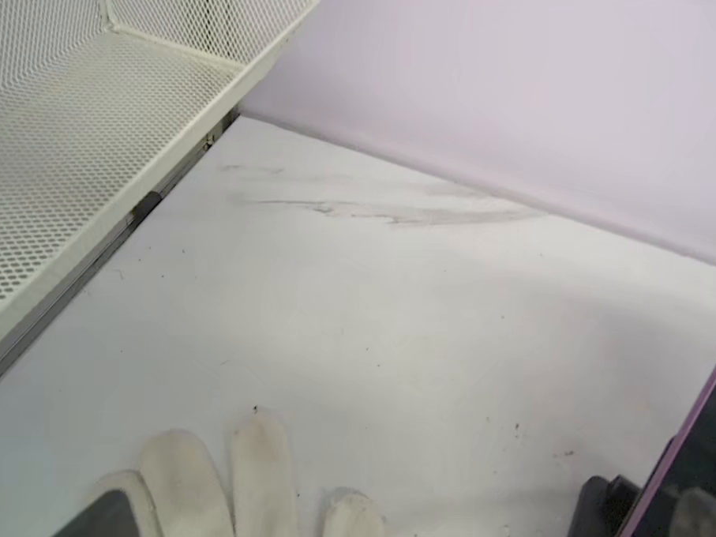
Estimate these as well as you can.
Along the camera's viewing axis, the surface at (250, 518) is 11.4 in out.
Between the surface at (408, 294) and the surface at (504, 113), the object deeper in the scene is the surface at (504, 113).
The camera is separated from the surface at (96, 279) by 15.0 in.
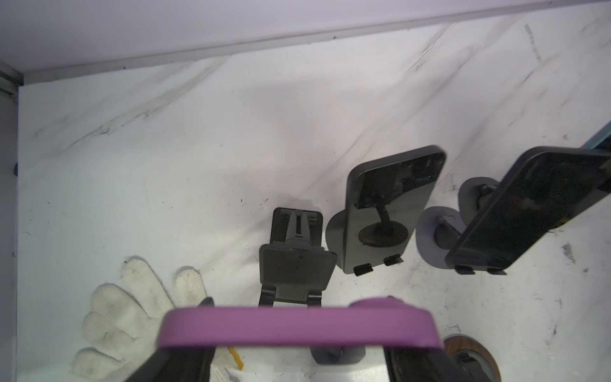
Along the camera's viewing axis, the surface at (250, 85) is 13.1 in out.
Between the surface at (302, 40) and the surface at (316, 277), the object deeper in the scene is the surface at (302, 40).
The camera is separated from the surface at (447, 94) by 13.7 in.
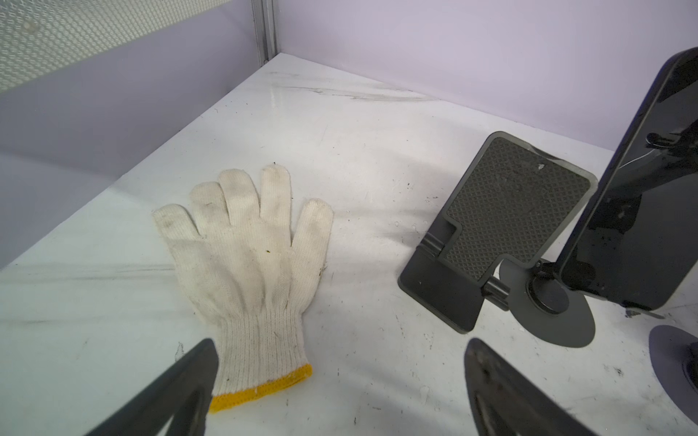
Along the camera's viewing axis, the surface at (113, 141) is 11.5 in out.
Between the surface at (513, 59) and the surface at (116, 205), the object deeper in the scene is the surface at (513, 59).
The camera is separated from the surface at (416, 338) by 7.8 in.
